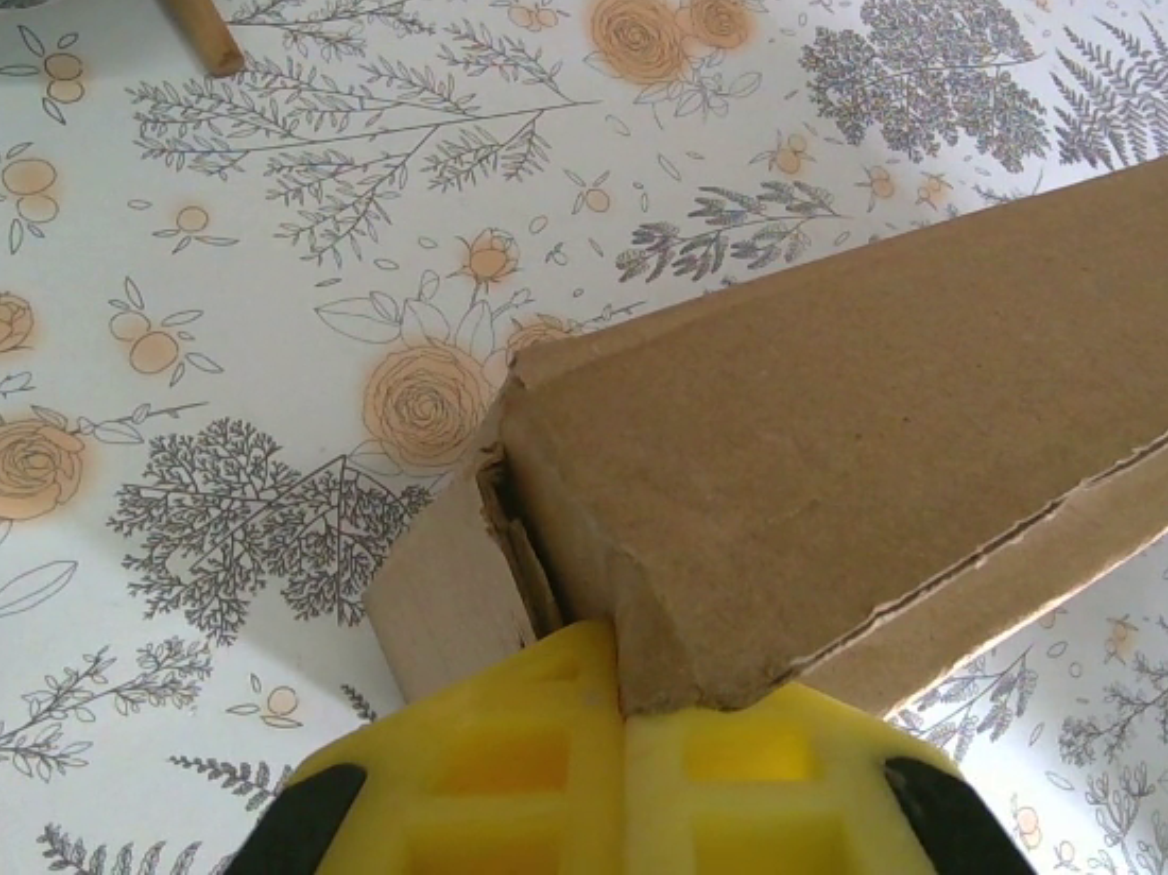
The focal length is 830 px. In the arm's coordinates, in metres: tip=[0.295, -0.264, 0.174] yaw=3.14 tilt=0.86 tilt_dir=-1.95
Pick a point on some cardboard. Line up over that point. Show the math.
Cardboard: pixel (827, 472)
Spot straight below the gripper: (427, 662)
Gap right in the picture ≈ 0.019 m
Gap up in the picture ≈ 0.021 m
Picture right, in the arm's axes = (cos(yaw), sin(yaw)) = (cos(3.14), sin(3.14)) = (-1.000, 0.002)
Picture up, in the arm's axes = (-sin(yaw), cos(yaw)) = (-0.002, -1.000)
Move = gap right × picture right + gap up × picture up = 0.019 × (-1.000, 0.002) + 0.021 × (-0.002, -1.000) = (-0.019, -0.021) m
Target = tip + move = (0.295, -0.264) + (-0.019, -0.021) = (0.276, -0.285) m
Length of the move = √((-0.019)² + (-0.021)²) = 0.028 m
Lined up already (within 0.02 m)? 0.028 ≥ 0.02, so no
